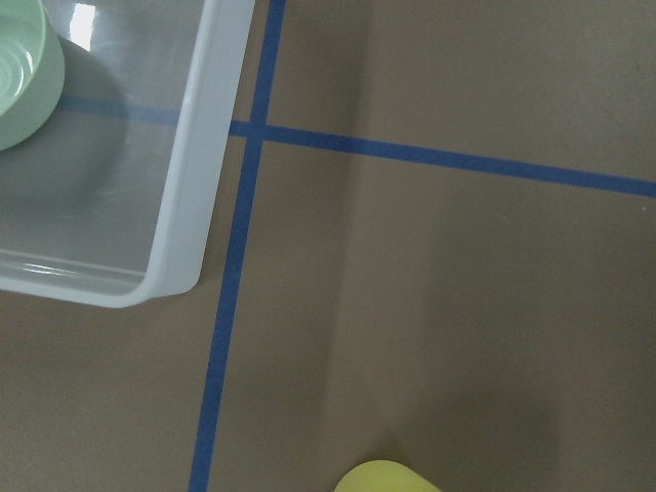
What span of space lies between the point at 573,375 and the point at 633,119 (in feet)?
0.544

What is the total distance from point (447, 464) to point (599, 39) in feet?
0.926

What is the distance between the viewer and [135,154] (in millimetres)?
283

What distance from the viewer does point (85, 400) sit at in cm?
26.3

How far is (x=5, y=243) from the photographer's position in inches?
10.74

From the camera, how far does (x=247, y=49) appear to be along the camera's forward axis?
0.297 m

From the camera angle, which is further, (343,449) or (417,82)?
(417,82)

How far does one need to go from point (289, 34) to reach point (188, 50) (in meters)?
0.064

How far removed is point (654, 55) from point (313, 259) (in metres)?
0.259

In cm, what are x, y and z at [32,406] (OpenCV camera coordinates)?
(-16.3, 8.7, 26.2)

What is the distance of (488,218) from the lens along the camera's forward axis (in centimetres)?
28.8

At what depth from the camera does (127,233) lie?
27.7cm

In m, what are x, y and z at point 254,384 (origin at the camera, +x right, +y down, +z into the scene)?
(-0.042, 0.077, 0.269)

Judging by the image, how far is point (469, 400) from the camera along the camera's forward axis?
272mm

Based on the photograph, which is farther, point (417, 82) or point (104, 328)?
point (417, 82)

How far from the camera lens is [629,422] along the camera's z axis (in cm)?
27.4

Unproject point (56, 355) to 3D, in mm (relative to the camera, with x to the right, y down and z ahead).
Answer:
(-152, 60, 266)

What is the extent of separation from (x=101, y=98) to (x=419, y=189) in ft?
0.654

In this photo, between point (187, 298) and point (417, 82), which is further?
point (417, 82)

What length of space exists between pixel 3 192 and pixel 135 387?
0.454 ft

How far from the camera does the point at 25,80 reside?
28.6 cm
